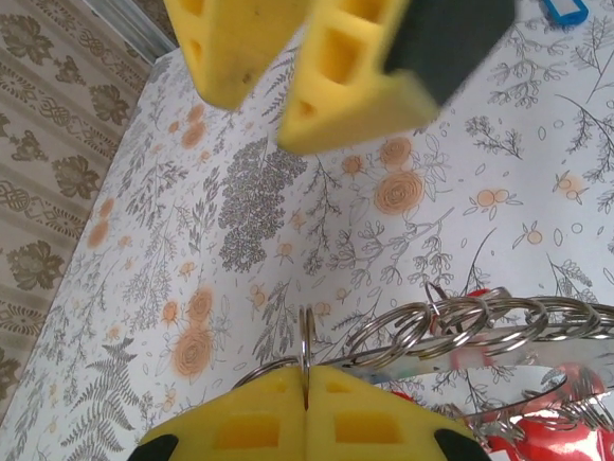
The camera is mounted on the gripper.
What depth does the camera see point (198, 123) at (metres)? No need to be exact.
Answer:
0.53 metres.
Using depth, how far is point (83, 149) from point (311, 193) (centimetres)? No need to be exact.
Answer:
43 centimetres.
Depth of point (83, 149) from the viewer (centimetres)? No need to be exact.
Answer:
61 centimetres.
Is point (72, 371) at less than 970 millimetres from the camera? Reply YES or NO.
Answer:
YES.
